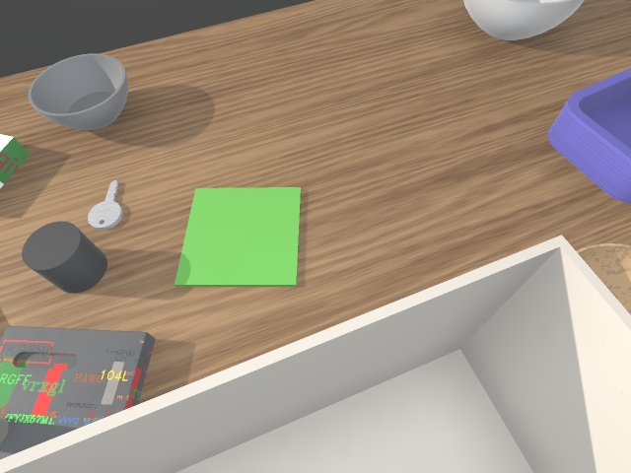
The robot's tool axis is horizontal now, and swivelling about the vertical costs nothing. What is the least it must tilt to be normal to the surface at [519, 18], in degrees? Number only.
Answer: 14
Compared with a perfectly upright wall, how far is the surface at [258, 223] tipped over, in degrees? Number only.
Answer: 90
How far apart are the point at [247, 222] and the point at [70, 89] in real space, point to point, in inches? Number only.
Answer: 9.1
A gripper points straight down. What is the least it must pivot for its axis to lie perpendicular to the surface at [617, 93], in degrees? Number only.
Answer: 90
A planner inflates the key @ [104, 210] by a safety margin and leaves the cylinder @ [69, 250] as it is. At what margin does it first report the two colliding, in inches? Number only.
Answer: 0.6
